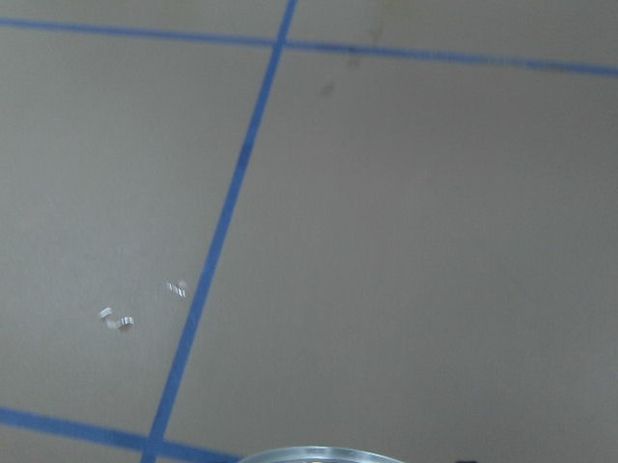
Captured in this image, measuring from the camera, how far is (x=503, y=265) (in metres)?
0.349

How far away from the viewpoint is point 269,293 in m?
0.348

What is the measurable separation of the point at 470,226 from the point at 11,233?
393 millimetres

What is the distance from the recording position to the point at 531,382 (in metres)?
0.305

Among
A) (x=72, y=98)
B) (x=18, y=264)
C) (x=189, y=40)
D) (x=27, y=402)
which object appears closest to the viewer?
(x=27, y=402)

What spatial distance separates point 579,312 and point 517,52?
285 mm

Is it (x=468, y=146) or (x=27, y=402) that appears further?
(x=468, y=146)

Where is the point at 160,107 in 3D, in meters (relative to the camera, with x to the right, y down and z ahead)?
(-0.152, -0.130, 0.460)

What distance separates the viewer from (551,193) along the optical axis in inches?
15.00

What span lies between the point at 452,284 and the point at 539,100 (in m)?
0.222

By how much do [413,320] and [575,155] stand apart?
0.221 m

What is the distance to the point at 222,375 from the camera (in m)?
0.318

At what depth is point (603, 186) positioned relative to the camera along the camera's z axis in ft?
1.252

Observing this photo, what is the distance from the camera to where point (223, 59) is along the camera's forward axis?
49.3cm

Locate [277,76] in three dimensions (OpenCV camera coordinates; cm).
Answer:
(-3.3, -16.6, 47.3)

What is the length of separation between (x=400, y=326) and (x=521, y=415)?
3.78 inches

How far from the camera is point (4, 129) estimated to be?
1.499 feet

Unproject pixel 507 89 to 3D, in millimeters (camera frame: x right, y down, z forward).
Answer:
(197, -143, 444)

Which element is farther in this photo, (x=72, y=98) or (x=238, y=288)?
(x=72, y=98)

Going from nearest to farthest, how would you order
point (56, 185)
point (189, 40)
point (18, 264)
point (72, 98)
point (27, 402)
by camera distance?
1. point (27, 402)
2. point (18, 264)
3. point (56, 185)
4. point (72, 98)
5. point (189, 40)

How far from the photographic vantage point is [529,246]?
357mm

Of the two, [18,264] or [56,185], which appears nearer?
[18,264]

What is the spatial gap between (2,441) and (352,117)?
38.3 cm
